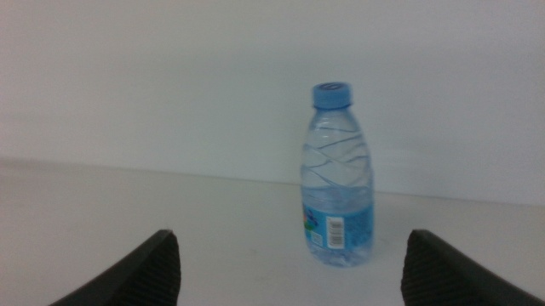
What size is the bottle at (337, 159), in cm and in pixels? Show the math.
Physical span: about 16.7 cm
Edge pixels: (337, 82), (337, 265)
Span in the image = 265 - 82 = 183 px
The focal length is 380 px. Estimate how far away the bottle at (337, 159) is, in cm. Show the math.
Depth = focal length * physical span / span in the image = 380 * 16.7 / 183 = 34.7 cm
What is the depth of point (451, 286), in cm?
9.0
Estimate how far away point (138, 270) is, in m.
0.089
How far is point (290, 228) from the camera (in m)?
0.430
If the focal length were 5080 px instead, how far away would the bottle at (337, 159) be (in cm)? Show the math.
Depth = focal length * physical span / span in the image = 5080 * 16.7 / 183 = 463.6 cm
